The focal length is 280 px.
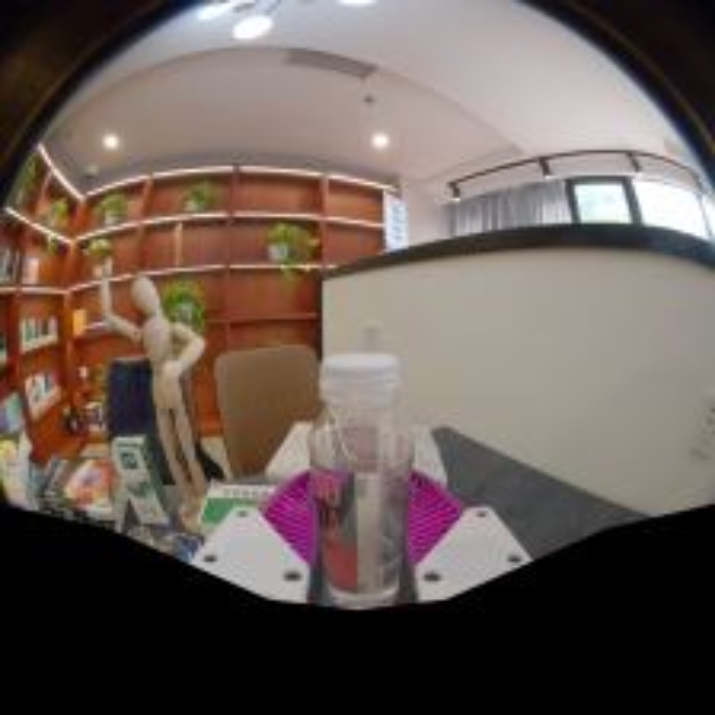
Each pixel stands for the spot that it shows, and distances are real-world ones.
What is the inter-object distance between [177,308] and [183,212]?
762mm

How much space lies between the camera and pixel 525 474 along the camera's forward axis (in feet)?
1.31

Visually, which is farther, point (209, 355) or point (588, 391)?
point (209, 355)

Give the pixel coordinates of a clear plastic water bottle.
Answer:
(362, 474)

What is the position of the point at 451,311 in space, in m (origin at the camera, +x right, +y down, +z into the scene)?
(0.204, -0.099, 0.589)

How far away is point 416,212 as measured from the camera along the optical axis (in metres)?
2.44

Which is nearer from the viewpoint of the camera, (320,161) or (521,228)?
(521,228)

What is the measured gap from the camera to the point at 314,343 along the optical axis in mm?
2499

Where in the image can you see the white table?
(480,550)

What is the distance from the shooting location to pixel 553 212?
1.68 meters

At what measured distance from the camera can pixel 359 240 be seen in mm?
2490

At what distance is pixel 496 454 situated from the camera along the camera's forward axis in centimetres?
48.1

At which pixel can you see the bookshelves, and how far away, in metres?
(193, 256), 1.878 metres

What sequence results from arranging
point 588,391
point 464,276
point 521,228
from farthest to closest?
1. point 464,276
2. point 521,228
3. point 588,391

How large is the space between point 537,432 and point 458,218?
9.048ft

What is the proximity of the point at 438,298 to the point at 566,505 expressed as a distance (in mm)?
515

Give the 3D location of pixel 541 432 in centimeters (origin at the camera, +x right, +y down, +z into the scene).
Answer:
(32.4, 13.7, 40.6)

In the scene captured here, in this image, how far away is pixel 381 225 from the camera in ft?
7.89

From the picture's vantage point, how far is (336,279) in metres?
1.10

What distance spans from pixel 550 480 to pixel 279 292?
7.527 ft
